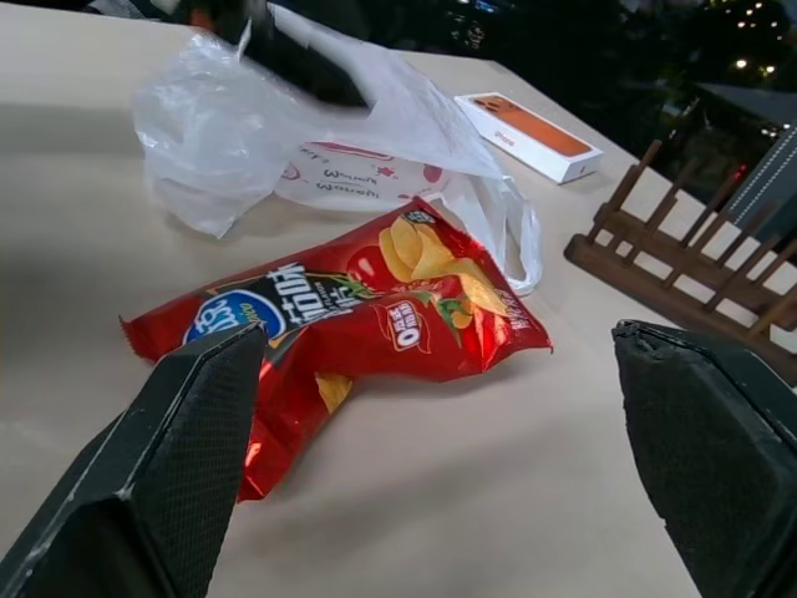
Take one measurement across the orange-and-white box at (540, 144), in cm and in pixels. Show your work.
Actual size ≈ 18.6 cm
Edge pixels: (456, 97), (590, 172)
Apparent size = √((590 - 456)² + (172 - 97)²) = 154 px
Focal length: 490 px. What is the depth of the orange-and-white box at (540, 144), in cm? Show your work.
Distance from the camera = focal length × actual size / apparent size = 490 × 18.6 / 154 = 59.2 cm
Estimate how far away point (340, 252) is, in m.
0.28
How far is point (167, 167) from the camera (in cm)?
28.7
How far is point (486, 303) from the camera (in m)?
0.26
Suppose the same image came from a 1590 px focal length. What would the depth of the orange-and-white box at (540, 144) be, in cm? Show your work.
Distance from the camera = focal length × actual size / apparent size = 1590 × 18.6 / 154 = 192.0 cm
